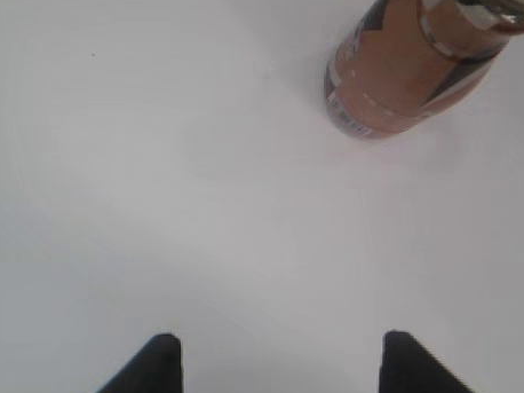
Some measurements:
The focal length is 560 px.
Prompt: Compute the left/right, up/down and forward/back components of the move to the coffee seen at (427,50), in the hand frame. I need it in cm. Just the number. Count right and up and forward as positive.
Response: [5.4, 5.8, 11.7]

